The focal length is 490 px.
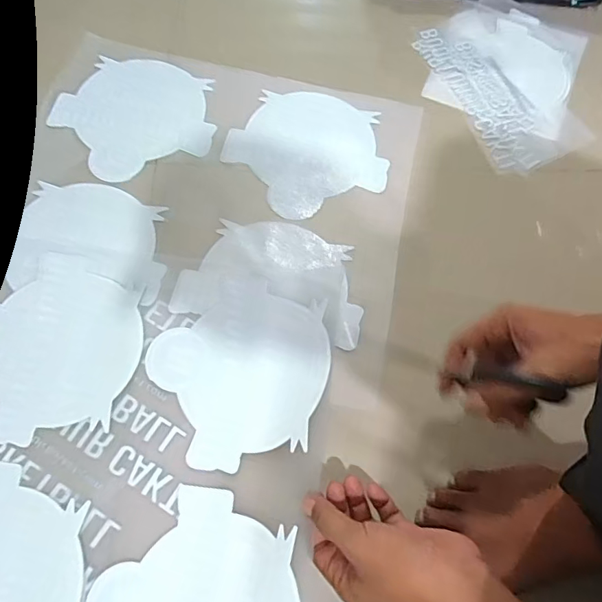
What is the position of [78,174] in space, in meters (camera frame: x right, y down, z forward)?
(-0.266, -0.152, 0.590)

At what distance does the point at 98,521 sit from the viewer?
0.452 metres

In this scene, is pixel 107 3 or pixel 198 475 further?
pixel 107 3

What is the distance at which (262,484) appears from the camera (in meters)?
0.463

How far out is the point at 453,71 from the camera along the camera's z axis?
67.5 centimetres

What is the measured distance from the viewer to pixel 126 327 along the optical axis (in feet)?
1.717

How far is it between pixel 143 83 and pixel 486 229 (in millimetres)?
481

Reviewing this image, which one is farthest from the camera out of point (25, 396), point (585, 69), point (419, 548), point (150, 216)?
point (585, 69)

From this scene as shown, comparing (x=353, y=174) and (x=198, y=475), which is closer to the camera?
(x=198, y=475)

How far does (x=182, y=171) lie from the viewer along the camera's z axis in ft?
1.953

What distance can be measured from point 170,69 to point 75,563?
0.581 metres

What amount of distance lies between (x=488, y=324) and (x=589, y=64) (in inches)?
19.44

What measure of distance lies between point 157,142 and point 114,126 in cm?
6.3

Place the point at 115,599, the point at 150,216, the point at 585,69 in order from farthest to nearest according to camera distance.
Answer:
the point at 585,69 → the point at 150,216 → the point at 115,599

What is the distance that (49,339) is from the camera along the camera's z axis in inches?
20.28

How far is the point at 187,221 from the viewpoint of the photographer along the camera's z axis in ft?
1.884

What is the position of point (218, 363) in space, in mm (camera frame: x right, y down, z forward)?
(-87, 65, 515)

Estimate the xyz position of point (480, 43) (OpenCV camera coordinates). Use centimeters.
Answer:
(25.4, -36.4, 69.7)

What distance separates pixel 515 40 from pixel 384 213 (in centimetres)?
35.5

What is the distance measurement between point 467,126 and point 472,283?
0.214 meters

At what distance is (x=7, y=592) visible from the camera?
16.86 inches

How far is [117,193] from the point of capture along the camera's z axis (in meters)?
0.582

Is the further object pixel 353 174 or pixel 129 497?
pixel 353 174
